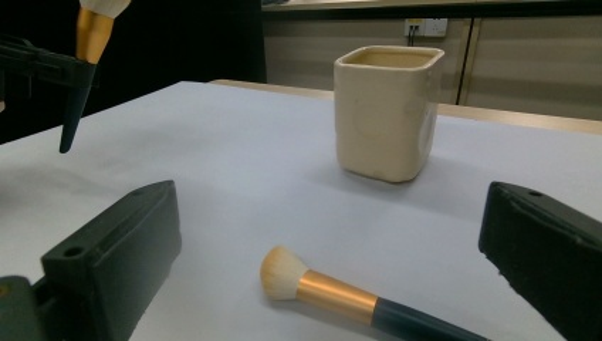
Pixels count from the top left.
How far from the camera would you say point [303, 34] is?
1595 millimeters
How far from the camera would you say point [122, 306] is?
63 millimeters
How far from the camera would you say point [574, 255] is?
63 millimeters
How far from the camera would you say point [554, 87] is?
1214 millimeters
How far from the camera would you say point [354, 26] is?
1458 millimeters
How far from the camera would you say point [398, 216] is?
254 millimeters
